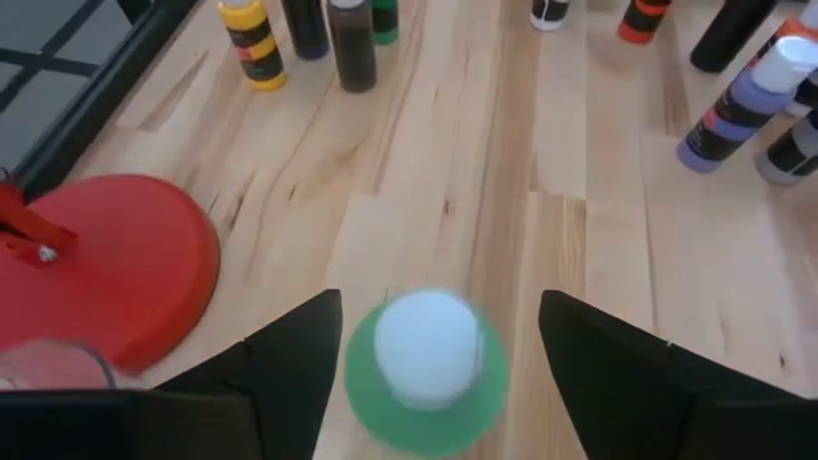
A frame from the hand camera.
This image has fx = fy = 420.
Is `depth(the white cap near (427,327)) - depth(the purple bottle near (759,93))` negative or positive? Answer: negative
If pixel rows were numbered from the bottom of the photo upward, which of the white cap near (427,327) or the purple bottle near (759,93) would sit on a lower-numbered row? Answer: the white cap
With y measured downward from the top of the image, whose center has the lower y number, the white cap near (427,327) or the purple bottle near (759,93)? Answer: the purple bottle
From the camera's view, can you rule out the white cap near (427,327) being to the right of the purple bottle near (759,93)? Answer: yes
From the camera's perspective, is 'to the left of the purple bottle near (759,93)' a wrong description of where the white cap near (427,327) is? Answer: no
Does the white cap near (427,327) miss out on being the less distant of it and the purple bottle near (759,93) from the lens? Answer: no
